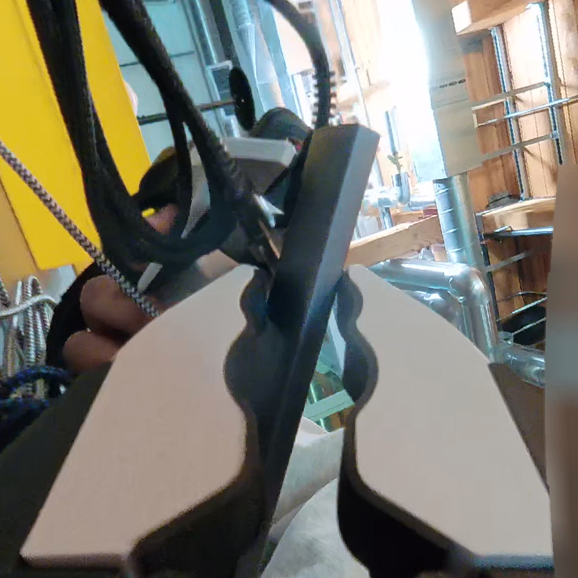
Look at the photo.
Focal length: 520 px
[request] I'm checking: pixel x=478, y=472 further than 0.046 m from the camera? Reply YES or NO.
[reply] YES
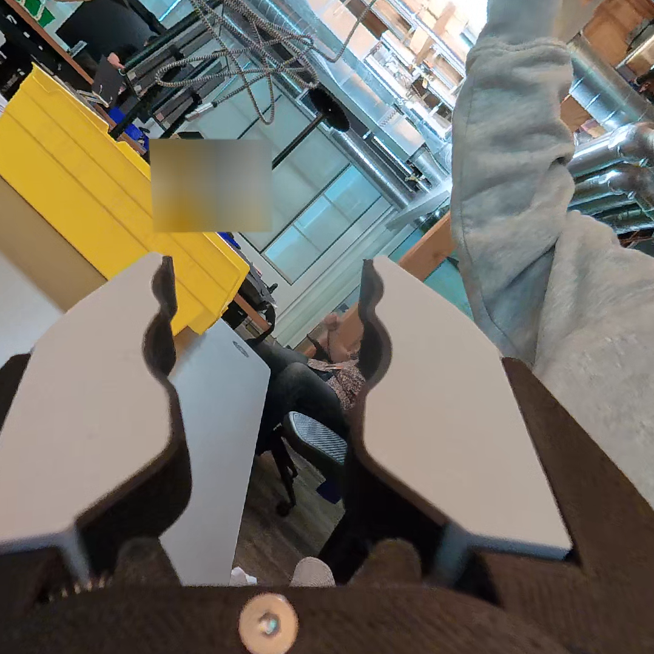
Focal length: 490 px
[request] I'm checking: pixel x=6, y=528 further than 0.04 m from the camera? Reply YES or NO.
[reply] YES
